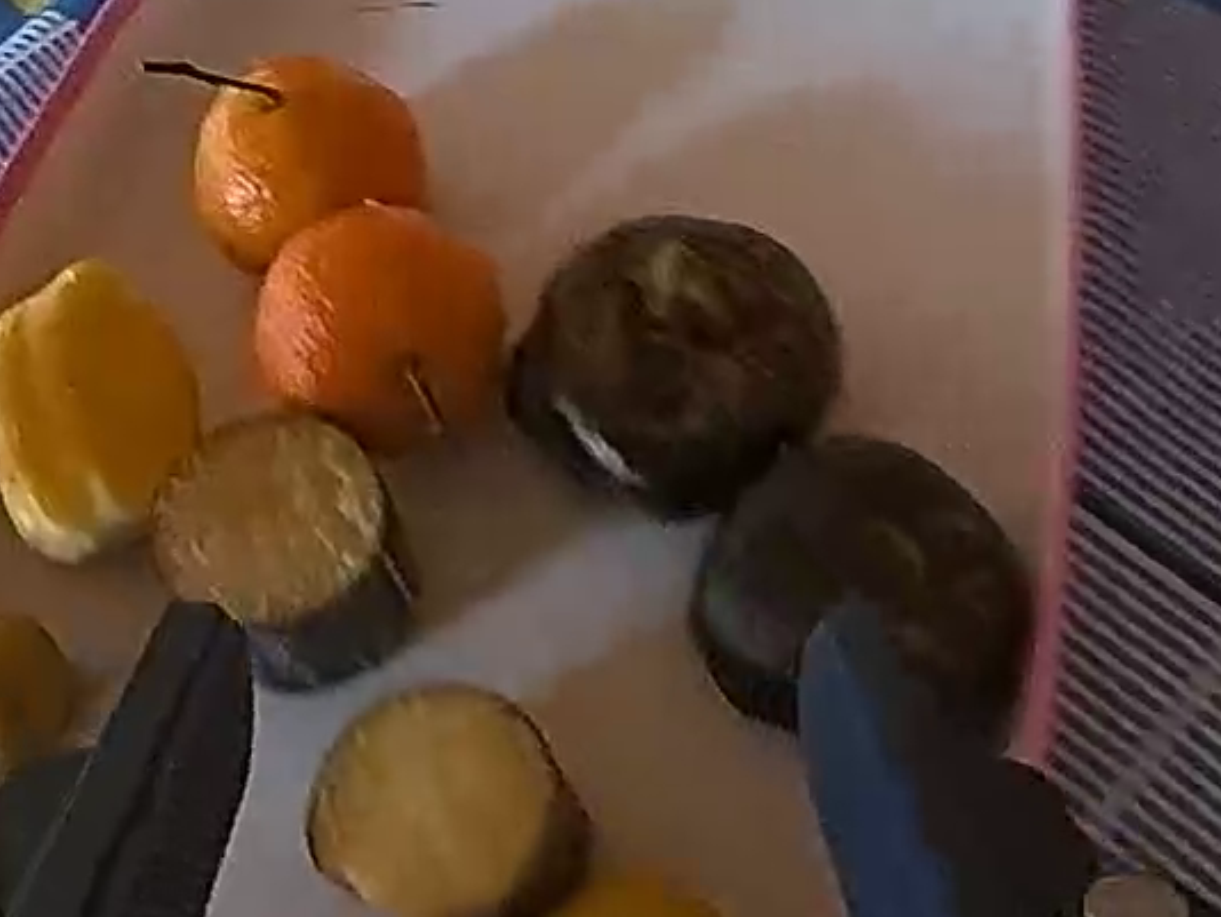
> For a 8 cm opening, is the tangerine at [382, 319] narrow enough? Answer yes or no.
Yes.
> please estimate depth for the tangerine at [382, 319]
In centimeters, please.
20.4 cm.
